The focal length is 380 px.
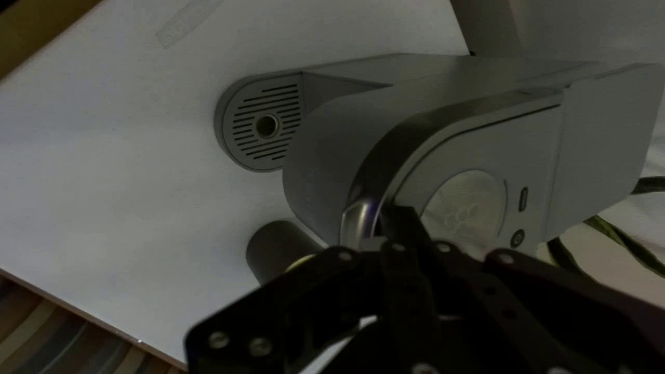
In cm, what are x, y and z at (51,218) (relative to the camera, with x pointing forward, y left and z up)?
(38.2, 28.2, -3.0)

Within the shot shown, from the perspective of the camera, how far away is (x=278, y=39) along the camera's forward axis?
441 millimetres

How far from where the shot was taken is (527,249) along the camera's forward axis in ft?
0.804

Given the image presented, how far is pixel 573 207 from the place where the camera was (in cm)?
27.7

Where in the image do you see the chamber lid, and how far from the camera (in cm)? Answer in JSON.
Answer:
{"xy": [483, 159], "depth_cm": 19.6}

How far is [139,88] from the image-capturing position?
38.4cm

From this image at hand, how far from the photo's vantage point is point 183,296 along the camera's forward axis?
485 mm

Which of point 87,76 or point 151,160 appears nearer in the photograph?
point 87,76

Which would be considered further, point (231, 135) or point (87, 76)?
point (231, 135)

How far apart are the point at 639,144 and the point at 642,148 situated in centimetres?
1.0

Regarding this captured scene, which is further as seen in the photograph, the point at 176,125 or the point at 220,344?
the point at 176,125

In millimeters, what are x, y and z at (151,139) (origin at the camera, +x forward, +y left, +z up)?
(406, 192, 52)

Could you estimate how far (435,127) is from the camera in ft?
0.588

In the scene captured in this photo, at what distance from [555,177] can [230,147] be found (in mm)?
324

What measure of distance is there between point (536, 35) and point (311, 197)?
2.287ft

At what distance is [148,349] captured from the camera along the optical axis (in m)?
0.514

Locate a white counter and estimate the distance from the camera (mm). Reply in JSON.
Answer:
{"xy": [120, 177], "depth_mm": 402}

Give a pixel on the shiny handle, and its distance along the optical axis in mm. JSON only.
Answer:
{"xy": [356, 222], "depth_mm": 182}

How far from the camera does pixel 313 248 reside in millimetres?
450

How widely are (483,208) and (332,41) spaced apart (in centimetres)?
34.2
